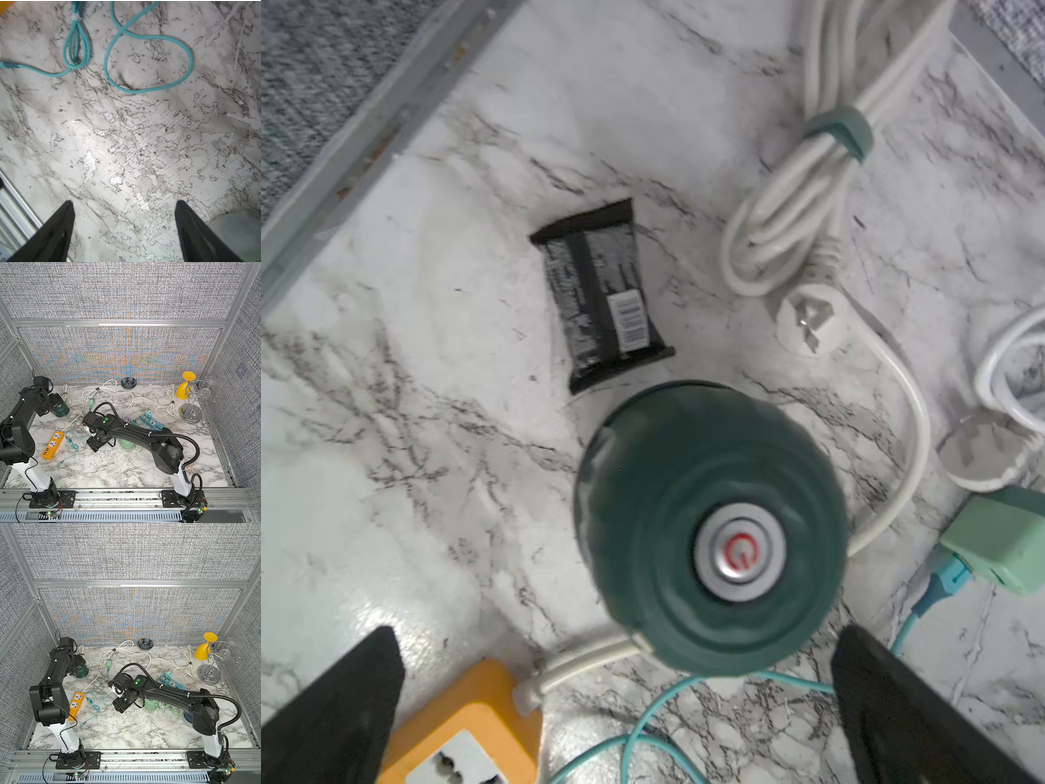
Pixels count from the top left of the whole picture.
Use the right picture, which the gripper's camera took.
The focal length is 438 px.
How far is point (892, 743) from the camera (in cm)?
7.5
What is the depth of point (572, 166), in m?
0.217
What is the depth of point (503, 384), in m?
0.218
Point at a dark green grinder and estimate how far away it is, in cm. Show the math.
Pixel: (710, 531)
Endpoints: (594, 578), (834, 472)
Size in pixels = √((834 - 594)² + (578 - 472)²) = 262 px
Physical size ≈ 7.4 cm
Distance from the camera = focal length × physical size / size in pixels = 438 × 7.4 / 262 = 12.4 cm
